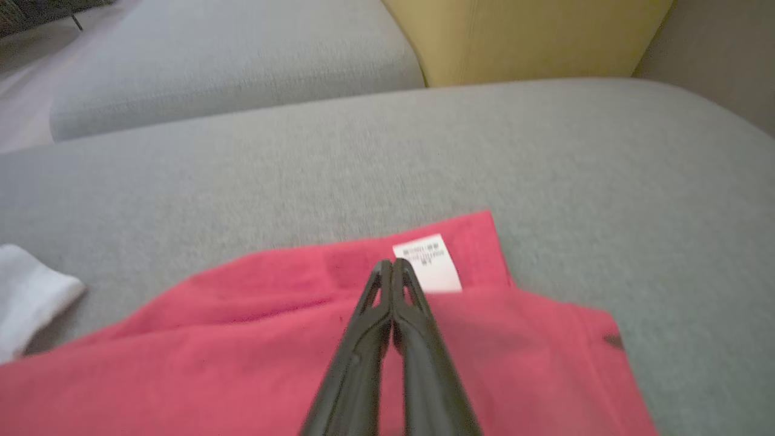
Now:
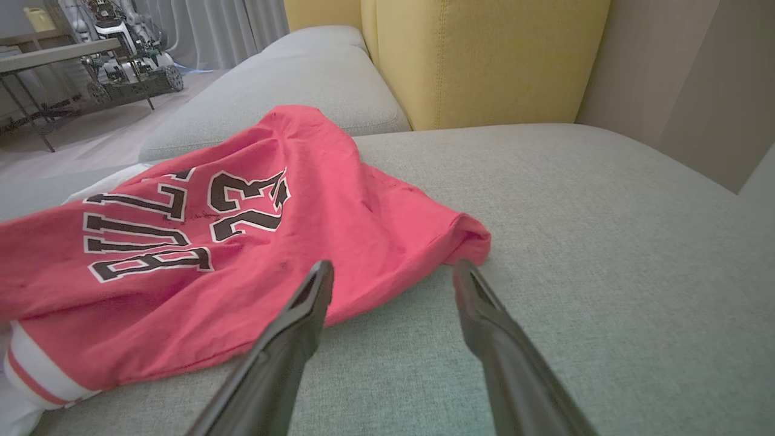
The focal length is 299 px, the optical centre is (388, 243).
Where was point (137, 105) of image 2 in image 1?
[61, 24]
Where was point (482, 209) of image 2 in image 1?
[613, 287]
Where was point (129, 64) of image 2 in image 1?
out of view
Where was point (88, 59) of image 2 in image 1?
out of view
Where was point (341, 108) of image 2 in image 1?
[329, 43]
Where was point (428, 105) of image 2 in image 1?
[452, 42]
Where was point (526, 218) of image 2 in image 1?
[683, 308]
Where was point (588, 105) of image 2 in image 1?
[656, 52]
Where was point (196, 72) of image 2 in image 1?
out of view
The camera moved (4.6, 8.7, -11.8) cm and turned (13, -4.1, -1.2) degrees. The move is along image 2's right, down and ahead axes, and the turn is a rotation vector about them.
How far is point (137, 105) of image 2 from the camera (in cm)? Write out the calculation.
Match in image 1: (61, 24)
Lens distortion: too large to triangulate
Depth by eye ≈ 220.9 cm
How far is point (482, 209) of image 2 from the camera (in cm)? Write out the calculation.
Match in image 1: (613, 287)
Lens distortion: small
Without the rotation = (613, 287) rotated by (-13, 4.1, 1.2) degrees = (664, 371)
Disparity in x = 664 - 482 = 182 px
Pixels from centre = 664 - 388 = 276 px
Depth = (focal length * move right - pixels from centre * move ahead) / disparity = (299 * 4.6 - 276 * (-11.8)) / 182 = (1375.4 - (-3256.8)) / 182 = 4632.2 / 182 = 25.5 cm
